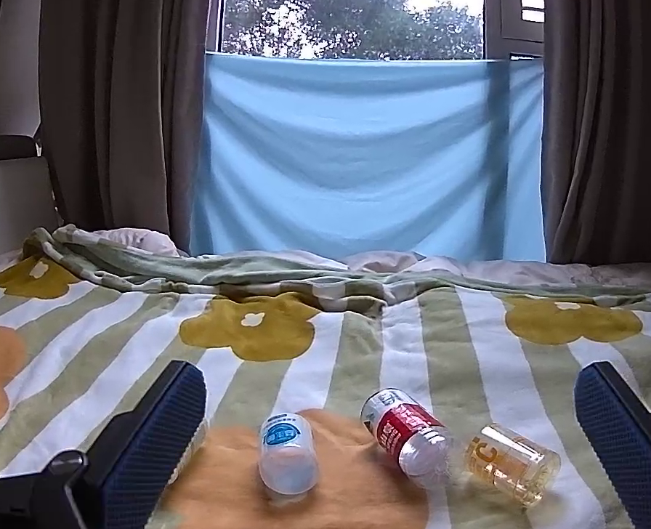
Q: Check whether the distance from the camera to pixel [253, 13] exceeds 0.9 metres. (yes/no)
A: Yes
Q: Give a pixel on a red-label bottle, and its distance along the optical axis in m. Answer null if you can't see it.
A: [408, 433], 0.41 metres
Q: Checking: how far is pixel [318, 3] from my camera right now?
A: That's 1.29 metres.
